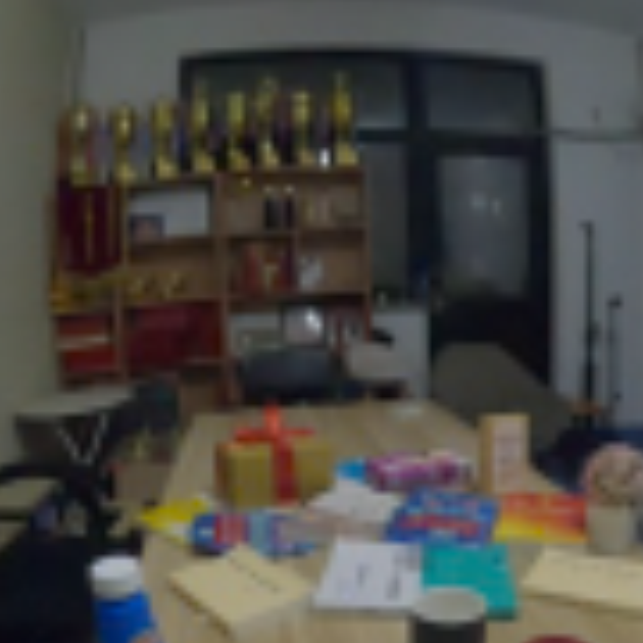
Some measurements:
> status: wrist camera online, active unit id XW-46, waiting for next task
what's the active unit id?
the active unit id is XW-46.
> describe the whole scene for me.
this is a blurry view of a room with a long wooden table covered in papers, colorful packages, a wrapped box and a few containers. behind it is a wooden shelf unit with gold trophies lined up on top and red and white items in its compartments. there's a dark-framed door and window panel at the back, with chairs around the room.
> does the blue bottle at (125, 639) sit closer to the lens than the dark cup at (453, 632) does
Yes.
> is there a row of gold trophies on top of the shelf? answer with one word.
yes
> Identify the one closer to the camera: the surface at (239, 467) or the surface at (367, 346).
The closer one is the surface at (239, 467).
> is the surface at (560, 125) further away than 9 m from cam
No.
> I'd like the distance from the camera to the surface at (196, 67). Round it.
Somewhere near 3.8 m.
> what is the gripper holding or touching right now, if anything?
no gripper is visible in the photo, and nothing appears to be held.
